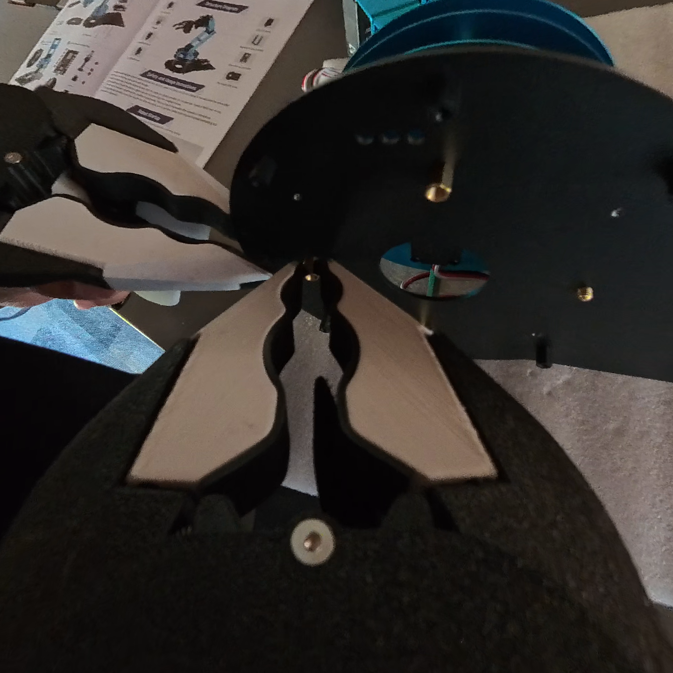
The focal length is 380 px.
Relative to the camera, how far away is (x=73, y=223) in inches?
5.29

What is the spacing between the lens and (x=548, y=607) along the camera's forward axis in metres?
0.051

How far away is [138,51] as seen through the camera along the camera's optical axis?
0.368 meters

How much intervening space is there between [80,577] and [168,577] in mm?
14

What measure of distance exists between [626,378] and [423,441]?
0.163 m

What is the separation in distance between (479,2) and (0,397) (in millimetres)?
272

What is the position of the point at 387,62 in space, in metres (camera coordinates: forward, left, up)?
(0.076, -0.011, 0.059)

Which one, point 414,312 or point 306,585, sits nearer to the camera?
point 306,585

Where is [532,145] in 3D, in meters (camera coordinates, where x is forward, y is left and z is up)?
(0.086, -0.045, 0.045)

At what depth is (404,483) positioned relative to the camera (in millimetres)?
68

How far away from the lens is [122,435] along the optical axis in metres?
0.070

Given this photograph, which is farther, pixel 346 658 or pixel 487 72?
pixel 487 72

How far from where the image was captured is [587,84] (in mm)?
72

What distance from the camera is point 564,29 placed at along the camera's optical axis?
0.111 meters

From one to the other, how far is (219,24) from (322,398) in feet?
1.260

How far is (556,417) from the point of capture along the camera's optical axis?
0.190 m

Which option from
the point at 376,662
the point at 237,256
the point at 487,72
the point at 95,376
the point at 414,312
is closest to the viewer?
the point at 376,662

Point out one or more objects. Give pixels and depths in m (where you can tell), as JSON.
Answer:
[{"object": "fastener", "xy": [311, 275]}, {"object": "open manual", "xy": [169, 57], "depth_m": 0.351}]
